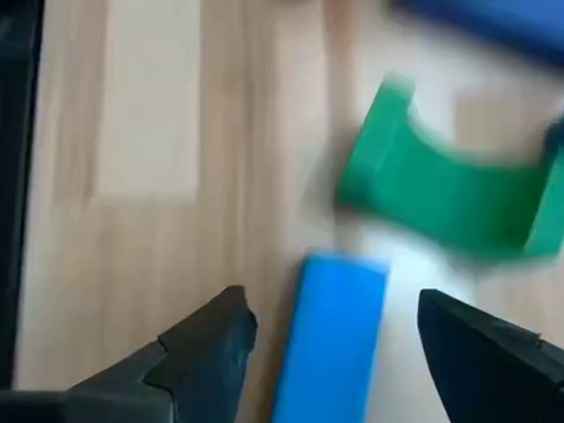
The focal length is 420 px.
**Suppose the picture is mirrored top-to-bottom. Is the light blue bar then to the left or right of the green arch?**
Left

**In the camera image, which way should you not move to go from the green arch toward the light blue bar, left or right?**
Right

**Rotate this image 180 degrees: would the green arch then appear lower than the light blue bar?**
Yes

